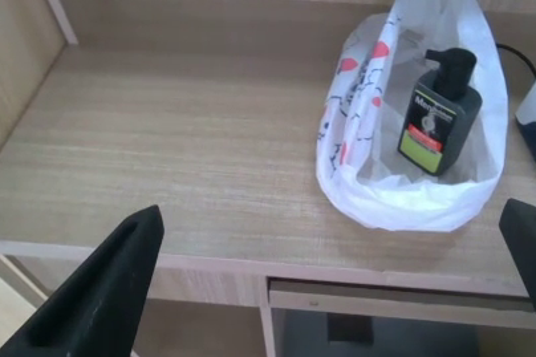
Sweeping your eyes across from the left edge, would the bag @ 378,189 be seen before or after the midpoint? after
To drag the dark pump bottle @ 443,108 away from the centre of the photo, which way should it be pulled, left or right? right
